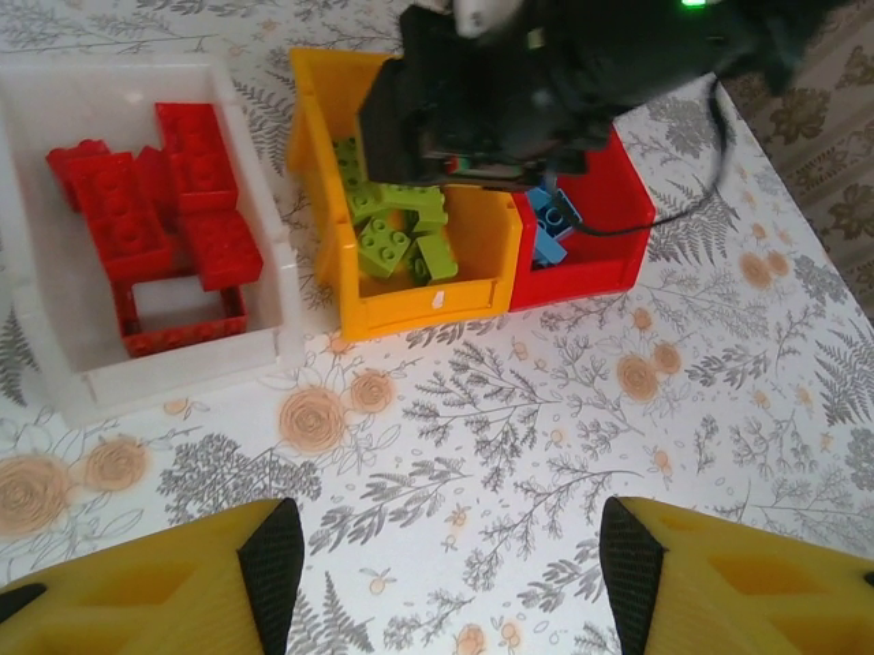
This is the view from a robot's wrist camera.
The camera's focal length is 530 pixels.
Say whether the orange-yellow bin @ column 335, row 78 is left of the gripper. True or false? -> true
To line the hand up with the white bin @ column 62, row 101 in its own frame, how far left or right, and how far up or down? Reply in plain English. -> It's 206 mm left and 58 mm up in the gripper's frame.
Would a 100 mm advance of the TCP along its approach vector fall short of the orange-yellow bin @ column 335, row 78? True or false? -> true
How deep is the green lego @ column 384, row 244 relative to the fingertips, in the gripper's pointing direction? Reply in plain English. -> I'd say 283 mm.
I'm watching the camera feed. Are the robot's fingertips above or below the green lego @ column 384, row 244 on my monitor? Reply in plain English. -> The robot's fingertips appear below the green lego @ column 384, row 244 in the image.
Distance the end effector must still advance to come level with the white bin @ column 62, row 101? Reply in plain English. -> About 237 mm along the axis.
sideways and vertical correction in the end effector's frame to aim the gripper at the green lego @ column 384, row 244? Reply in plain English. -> Go 42 mm left and 36 mm down.
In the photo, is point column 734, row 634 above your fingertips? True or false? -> False.
